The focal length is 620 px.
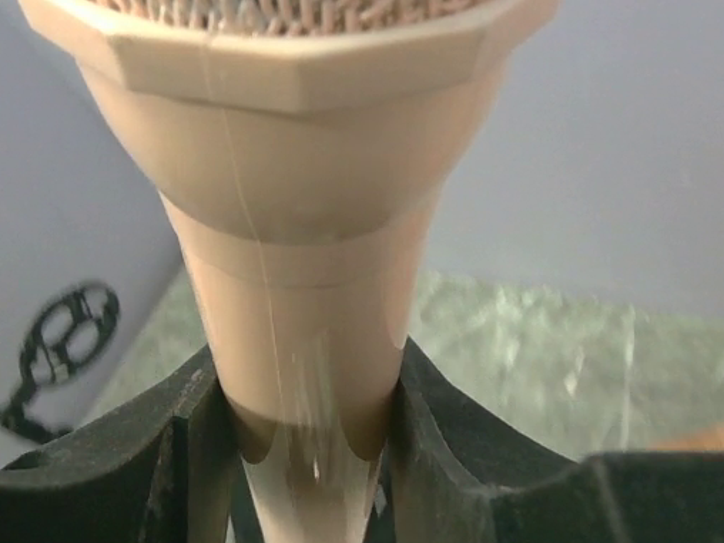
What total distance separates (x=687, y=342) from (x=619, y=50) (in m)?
0.275

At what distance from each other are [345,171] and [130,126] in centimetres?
2.3

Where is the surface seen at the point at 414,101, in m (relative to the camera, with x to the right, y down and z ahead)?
(0.005, -0.016, 0.060)

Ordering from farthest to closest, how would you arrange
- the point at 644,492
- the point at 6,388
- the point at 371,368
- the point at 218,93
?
the point at 6,388 > the point at 371,368 > the point at 218,93 > the point at 644,492

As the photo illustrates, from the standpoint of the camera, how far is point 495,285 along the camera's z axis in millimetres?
632

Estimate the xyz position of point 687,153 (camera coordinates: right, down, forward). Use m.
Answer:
(0.219, -0.080, 0.423)

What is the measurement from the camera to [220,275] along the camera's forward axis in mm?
81

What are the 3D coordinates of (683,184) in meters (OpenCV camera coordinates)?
(0.228, -0.062, 0.445)

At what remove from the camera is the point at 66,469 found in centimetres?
6.6

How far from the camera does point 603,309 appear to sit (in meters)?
0.577

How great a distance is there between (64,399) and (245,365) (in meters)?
0.735

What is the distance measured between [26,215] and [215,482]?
0.661 metres

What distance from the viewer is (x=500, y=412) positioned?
554mm

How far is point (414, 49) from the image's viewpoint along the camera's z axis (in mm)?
55

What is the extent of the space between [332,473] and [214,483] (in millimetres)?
23

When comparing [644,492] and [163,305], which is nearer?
[644,492]

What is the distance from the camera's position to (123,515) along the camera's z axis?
0.063m

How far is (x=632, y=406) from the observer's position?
0.519 metres

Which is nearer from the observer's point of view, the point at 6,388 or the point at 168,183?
the point at 168,183

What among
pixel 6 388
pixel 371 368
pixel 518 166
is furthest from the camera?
pixel 6 388

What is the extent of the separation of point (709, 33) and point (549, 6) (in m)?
0.353

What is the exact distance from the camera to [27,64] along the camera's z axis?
642 mm

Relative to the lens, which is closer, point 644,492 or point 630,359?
point 644,492
